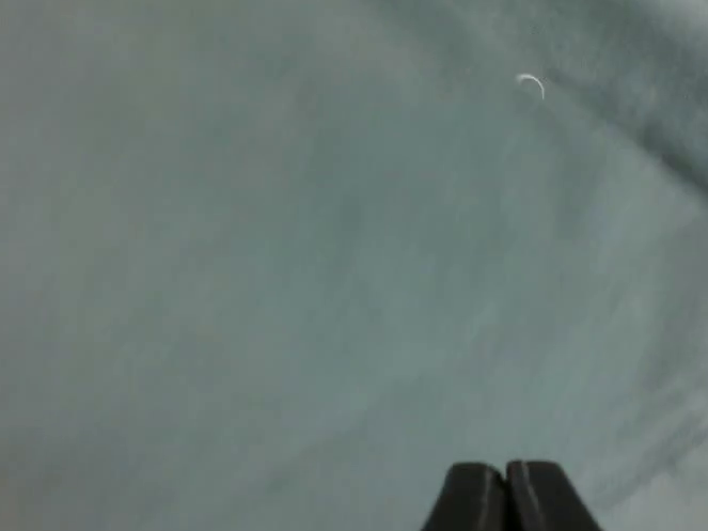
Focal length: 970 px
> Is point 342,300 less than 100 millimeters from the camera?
No
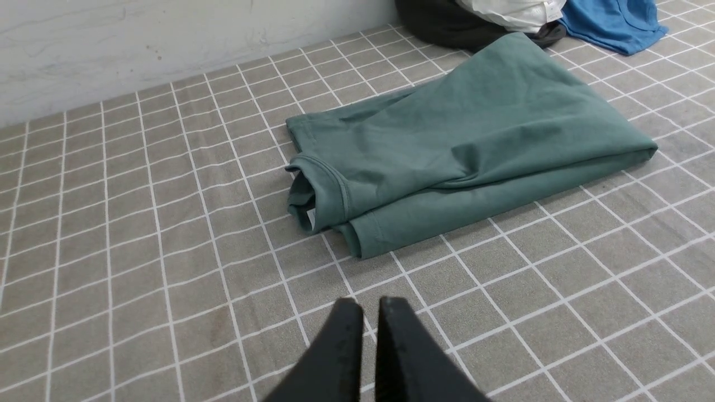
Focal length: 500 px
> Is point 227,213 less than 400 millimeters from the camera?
No
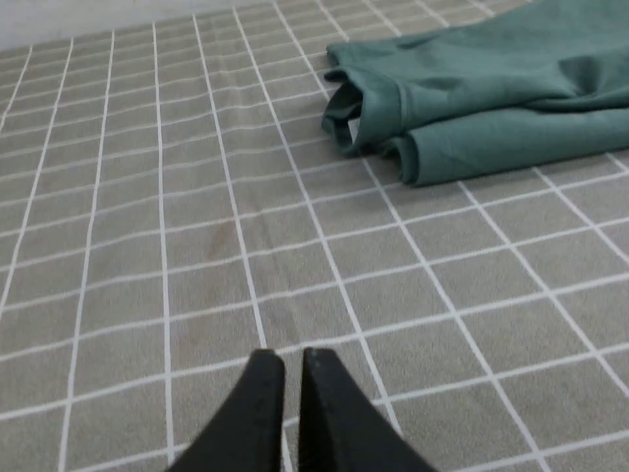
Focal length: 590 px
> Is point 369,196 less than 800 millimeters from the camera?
Yes
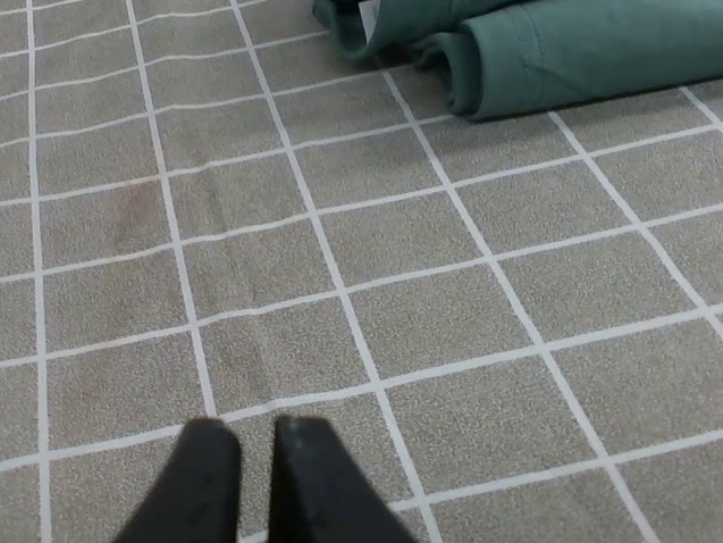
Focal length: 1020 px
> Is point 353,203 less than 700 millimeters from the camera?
Yes
